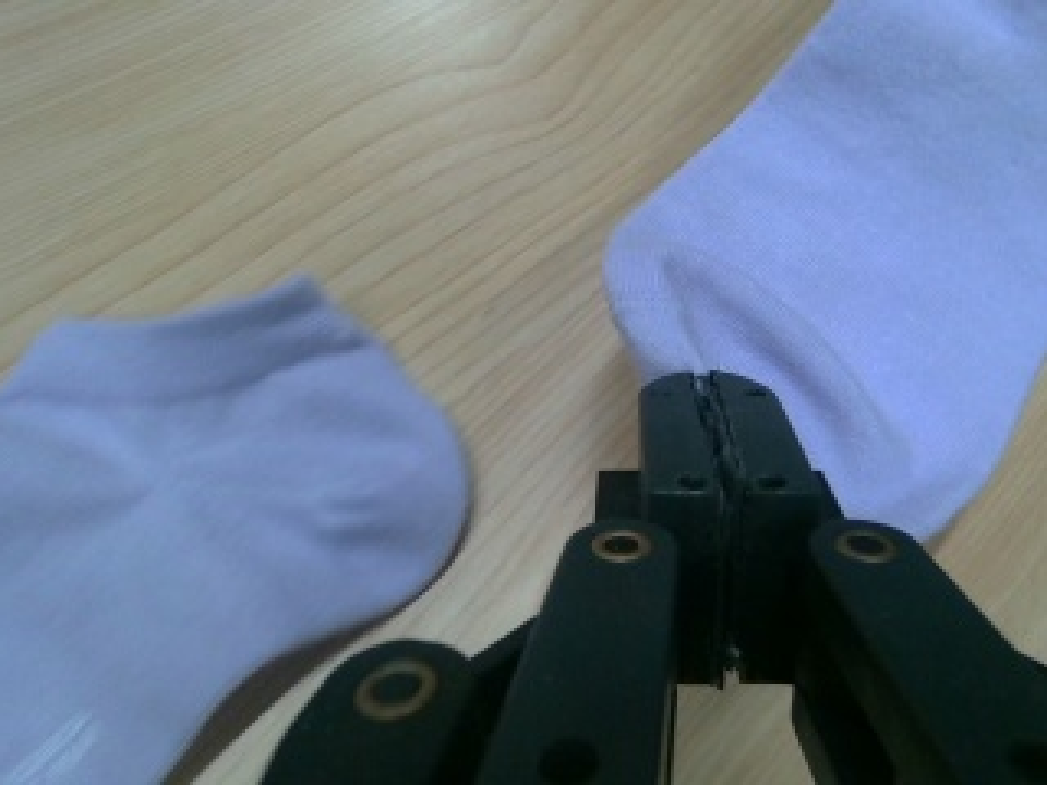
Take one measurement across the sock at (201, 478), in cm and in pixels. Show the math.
Actual span: about 7.6 cm
Endpoints: (201, 312), (201, 724)
Span in the image = 724 - 312 = 412 px
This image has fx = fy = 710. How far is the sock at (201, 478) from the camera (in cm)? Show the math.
Depth = focal length * actual span / span in the image = 710 * 7.6 / 412 = 13.1 cm
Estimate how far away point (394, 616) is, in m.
0.13
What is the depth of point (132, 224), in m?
0.16
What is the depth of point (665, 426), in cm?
9.0
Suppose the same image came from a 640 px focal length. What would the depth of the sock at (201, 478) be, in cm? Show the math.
Depth = focal length * actual span / span in the image = 640 * 7.6 / 412 = 11.8 cm
